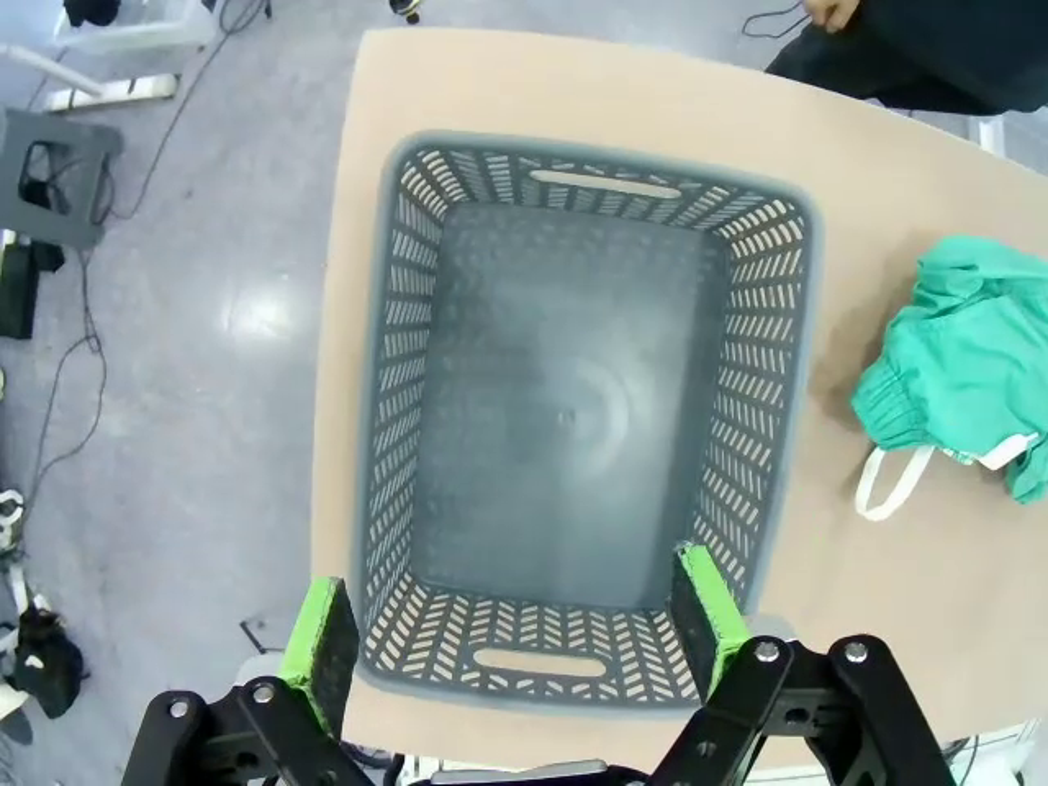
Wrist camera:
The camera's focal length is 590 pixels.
Query: Say how far the green garment at pixel column 958, row 377 is from the grey basket at pixel column 583, row 385.
Result: ~26.0cm
Query: Is the grey basket small enough across to fit a 50cm opening?
Result: yes
Query: i need the depth for the green garment
Result: ~31.3cm
